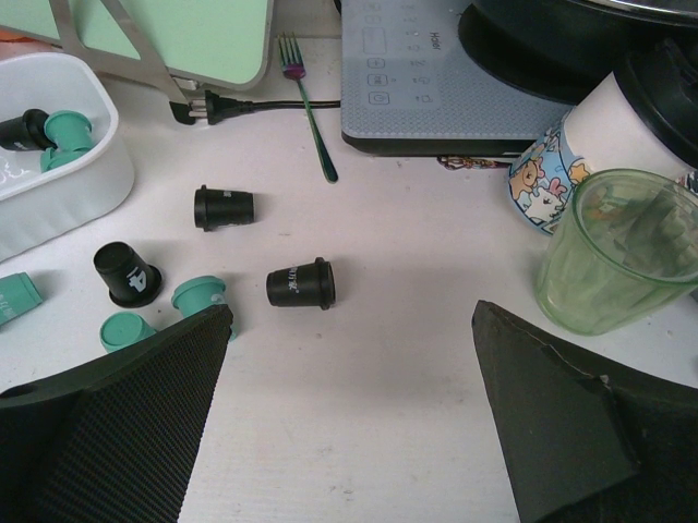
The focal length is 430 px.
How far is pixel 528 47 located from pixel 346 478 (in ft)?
1.12

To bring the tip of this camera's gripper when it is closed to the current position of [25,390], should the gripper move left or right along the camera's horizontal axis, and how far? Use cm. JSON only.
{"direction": "left", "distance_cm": 5.5}

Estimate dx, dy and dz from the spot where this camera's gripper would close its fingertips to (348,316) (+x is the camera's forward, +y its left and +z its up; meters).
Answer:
(0.154, -0.003, -0.019)

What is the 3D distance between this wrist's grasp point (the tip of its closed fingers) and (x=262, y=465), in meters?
0.15

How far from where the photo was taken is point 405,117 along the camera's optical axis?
349mm

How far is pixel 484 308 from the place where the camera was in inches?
5.49

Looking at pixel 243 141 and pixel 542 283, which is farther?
pixel 243 141

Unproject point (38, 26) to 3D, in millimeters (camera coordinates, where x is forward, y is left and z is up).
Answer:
(404, 299, 226)

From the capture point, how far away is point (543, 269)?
0.29 metres

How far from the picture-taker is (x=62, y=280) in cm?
31.5

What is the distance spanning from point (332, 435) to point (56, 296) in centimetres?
22.3

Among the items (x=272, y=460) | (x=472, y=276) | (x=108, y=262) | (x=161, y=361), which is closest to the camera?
(x=161, y=361)

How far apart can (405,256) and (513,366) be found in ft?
0.73

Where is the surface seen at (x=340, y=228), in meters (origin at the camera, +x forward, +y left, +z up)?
(0.346, 0.009, 0.029)

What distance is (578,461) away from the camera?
0.08 meters

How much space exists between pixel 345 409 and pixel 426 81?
28.3 cm

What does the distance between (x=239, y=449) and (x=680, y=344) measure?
30.5 centimetres

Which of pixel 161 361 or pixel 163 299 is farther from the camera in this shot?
pixel 163 299

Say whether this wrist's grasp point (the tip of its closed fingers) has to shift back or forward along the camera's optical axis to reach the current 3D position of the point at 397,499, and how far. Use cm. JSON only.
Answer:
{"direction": "forward", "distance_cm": 9.2}

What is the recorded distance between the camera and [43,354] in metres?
0.28

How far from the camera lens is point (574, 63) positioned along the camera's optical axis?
32.3 centimetres

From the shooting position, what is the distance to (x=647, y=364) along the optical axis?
11.41 inches

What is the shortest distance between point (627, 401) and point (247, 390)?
24.2 cm

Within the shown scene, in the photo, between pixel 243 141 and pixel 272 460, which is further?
pixel 243 141

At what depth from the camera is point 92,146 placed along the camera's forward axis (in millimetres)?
368

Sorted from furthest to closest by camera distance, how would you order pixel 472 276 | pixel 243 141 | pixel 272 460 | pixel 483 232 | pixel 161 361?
pixel 243 141
pixel 483 232
pixel 472 276
pixel 272 460
pixel 161 361

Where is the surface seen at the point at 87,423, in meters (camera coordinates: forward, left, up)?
(0.073, 0.046, -0.028)
